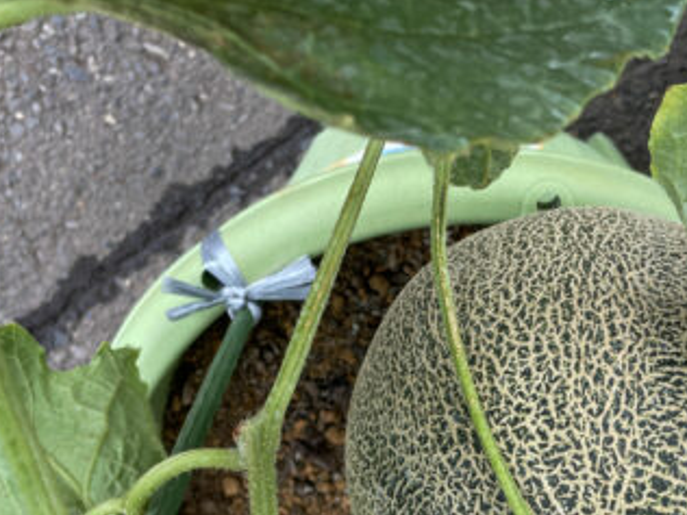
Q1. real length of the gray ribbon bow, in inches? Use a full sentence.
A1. At full length, the gray ribbon bow measures close to 2.1 inches.

